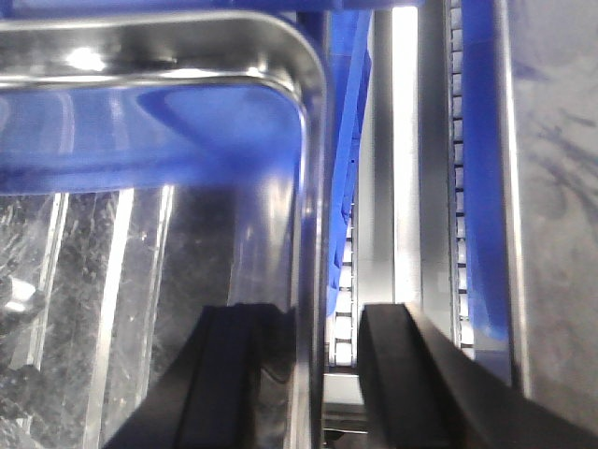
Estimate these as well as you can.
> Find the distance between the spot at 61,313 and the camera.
~179 millimeters
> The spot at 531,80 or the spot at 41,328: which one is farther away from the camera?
the spot at 41,328
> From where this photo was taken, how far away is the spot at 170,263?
~170 millimeters
